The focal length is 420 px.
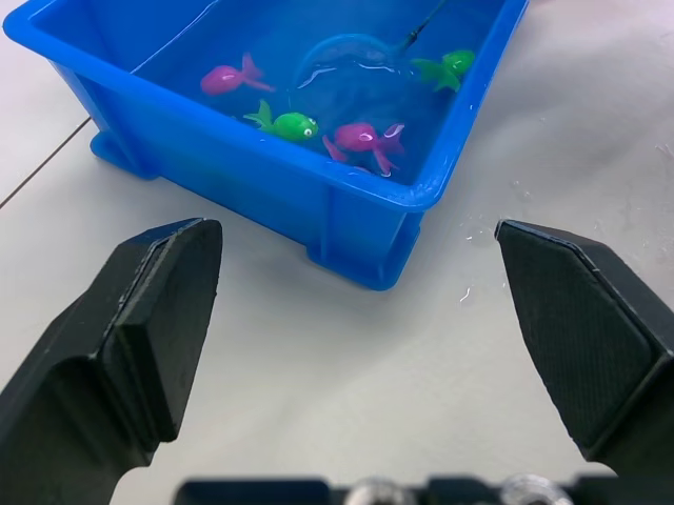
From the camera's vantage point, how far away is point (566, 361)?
0.238 ft

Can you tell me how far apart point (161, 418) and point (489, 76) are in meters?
0.184

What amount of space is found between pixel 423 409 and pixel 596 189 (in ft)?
0.618

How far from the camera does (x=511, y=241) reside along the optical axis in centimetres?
9.1

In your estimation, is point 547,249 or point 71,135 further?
point 71,135

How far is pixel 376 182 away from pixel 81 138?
207 mm

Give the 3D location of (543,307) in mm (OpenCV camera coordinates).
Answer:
(41, 11, 79)

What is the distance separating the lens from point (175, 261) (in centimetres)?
6.8

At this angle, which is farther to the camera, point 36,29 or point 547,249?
point 36,29

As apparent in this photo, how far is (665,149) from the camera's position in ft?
0.938

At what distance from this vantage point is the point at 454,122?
0.168 m

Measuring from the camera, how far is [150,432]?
0.066 meters

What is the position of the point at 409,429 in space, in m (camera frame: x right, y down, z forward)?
(0.035, 0.084, 0.192)

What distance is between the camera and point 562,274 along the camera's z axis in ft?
0.238

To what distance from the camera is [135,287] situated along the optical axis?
0.062 meters

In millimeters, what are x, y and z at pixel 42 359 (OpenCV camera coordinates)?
(-38, 14, 54)

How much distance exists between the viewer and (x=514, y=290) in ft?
0.300

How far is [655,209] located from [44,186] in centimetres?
37.9

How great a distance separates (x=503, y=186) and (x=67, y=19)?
24.9 centimetres

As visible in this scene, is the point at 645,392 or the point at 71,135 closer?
the point at 645,392

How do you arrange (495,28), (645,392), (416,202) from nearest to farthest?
(645,392) < (416,202) < (495,28)

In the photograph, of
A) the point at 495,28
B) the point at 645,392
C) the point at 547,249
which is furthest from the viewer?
the point at 495,28

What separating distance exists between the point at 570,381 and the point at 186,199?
0.216 m
